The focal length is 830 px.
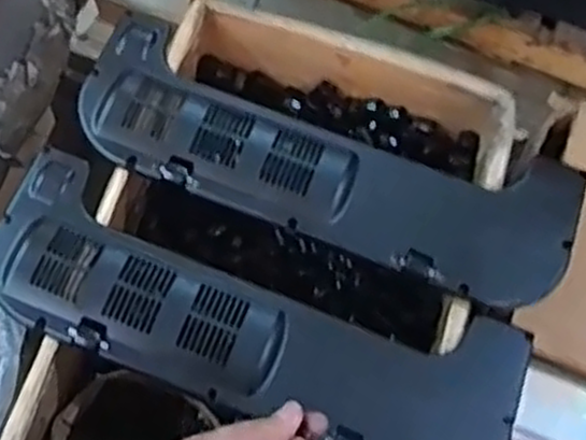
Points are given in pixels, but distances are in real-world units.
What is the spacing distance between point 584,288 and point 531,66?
115.6 centimetres

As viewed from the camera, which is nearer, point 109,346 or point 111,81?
point 109,346

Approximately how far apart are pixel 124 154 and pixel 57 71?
14.5cm

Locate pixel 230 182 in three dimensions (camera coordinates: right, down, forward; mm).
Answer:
(-59, -35, 774)

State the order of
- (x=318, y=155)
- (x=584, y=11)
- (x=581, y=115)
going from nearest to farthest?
(x=318, y=155) → (x=581, y=115) → (x=584, y=11)

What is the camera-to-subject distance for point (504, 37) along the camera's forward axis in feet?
6.24

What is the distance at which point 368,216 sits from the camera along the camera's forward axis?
77.8 cm

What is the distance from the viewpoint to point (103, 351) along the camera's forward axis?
0.71 m

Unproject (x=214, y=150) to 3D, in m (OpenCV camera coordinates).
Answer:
(-0.074, -0.066, 0.779)

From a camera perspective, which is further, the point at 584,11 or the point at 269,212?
the point at 584,11

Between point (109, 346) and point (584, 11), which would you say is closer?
point (109, 346)

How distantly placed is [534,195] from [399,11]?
111.7 cm

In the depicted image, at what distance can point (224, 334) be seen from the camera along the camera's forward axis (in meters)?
0.72

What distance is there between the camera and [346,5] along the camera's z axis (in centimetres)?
190.8

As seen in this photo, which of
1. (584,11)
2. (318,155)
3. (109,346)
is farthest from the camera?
(584,11)

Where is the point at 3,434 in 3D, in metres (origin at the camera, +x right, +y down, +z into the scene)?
(-0.247, 0.183, 0.690)

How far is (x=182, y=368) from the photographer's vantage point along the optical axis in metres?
0.71

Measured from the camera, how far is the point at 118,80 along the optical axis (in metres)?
0.80

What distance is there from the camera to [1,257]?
0.73m

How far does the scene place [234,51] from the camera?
3.001 ft

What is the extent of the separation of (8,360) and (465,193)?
0.45m

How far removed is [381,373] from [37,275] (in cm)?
31.3

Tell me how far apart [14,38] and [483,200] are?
491mm
